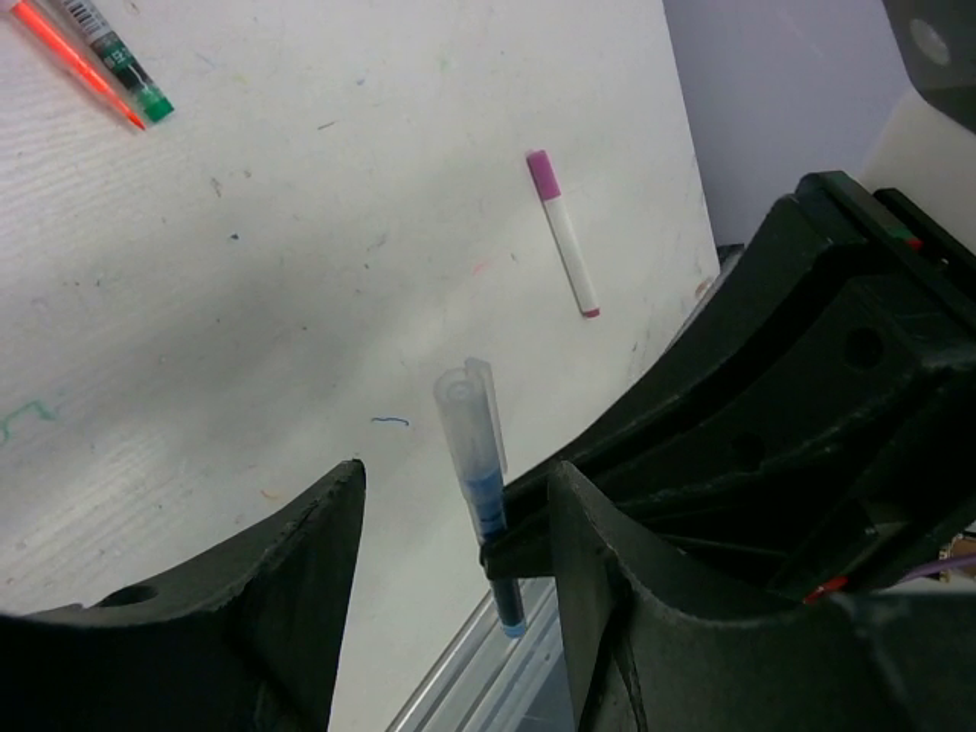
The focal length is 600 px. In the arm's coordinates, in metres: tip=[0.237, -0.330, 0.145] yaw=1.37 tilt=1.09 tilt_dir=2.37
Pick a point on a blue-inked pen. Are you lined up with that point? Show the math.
Blue-inked pen: at (462, 433)
Spot straight below the gripper: (227, 429)
Error right in the picture ≈ -0.010 m (as if seen from straight overhead; perspective puts the point's pixel right of the landing spot)
Error up in the picture ≈ 0.009 m
Picture right, in the arm's axes = (cos(yaw), sin(yaw)) = (cos(1.37), sin(1.37)) = (0.199, 0.980)
Picture up, in the arm's axes = (-sin(yaw), cos(yaw)) = (-0.980, 0.199)
Move = error right × picture right + error up × picture up = -0.010 × (0.199, 0.980) + 0.009 × (-0.980, 0.199) = (-0.011, -0.008) m
New position = tip + move = (0.237, -0.330) + (-0.011, -0.008) = (0.226, -0.338) m
Distance to move = √((-0.011)² + (-0.008)²) = 0.014 m
Lined up (within 0.02 m)? 0.014 < 0.02, so yes
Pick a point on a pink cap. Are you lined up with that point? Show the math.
Pink cap: at (540, 168)
Spot straight below the gripper: (227, 429)
Error right in the picture ≈ 0.197 m
Error up in the picture ≈ 0.155 m
Picture right, in the arm's axes = (cos(yaw), sin(yaw)) = (cos(1.37), sin(1.37)) = (0.199, 0.980)
Picture up, in the arm's axes = (-sin(yaw), cos(yaw)) = (-0.980, 0.199)
Move = error right × picture right + error up × picture up = 0.197 × (0.199, 0.980) + 0.155 × (-0.980, 0.199) = (-0.113, 0.224) m
New position = tip + move = (0.237, -0.330) + (-0.113, 0.224) = (0.124, -0.106) m
Distance to move = √((-0.113)² + 0.224²) = 0.251 m
Lined up (within 0.02 m)? 0.251 ≥ 0.02, so no
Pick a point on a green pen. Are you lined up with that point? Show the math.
Green pen: at (99, 37)
Spot straight below the gripper: (227, 429)
Error right in the picture ≈ -0.049 m
Error up in the picture ≈ 0.136 m
Picture right, in the arm's axes = (cos(yaw), sin(yaw)) = (cos(1.37), sin(1.37)) = (0.199, 0.980)
Picture up, in the arm's axes = (-sin(yaw), cos(yaw)) = (-0.980, 0.199)
Move = error right × picture right + error up × picture up = -0.049 × (0.199, 0.980) + 0.136 × (-0.980, 0.199) = (-0.143, -0.021) m
New position = tip + move = (0.237, -0.330) + (-0.143, -0.021) = (0.094, -0.351) m
Distance to move = √((-0.143)² + (-0.021)²) = 0.145 m
Lined up (within 0.02 m)? 0.145 ≥ 0.02, so no
